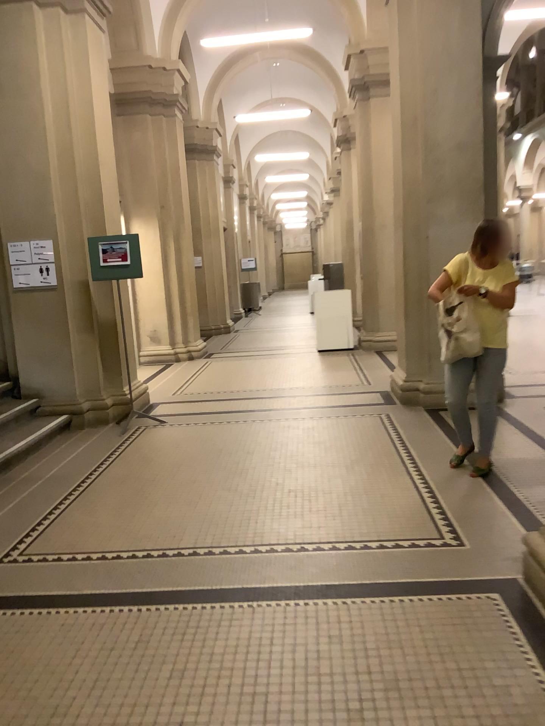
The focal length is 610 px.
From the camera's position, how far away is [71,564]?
10.1ft

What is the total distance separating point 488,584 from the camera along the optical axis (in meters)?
2.61

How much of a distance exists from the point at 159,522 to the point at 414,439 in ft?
7.19

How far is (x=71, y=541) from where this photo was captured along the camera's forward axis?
3.33m

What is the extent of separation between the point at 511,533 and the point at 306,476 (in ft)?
4.63

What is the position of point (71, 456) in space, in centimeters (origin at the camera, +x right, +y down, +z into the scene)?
(-163, 77, 489)

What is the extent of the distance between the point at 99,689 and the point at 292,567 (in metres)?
1.05

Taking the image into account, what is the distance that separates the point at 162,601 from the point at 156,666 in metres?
0.43

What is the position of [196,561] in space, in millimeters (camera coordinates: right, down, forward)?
(-384, 993, 3002)

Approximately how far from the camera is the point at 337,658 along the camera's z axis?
7.22ft

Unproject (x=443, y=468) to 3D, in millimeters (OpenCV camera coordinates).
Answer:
(1147, 727, 4117)

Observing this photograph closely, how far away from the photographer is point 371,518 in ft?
11.1

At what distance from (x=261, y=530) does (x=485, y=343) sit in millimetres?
1834

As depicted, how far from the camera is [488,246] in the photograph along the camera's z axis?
151 inches

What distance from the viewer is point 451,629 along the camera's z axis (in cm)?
232

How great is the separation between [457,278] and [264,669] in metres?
2.66

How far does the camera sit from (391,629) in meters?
2.34

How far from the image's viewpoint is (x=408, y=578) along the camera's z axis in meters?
2.71
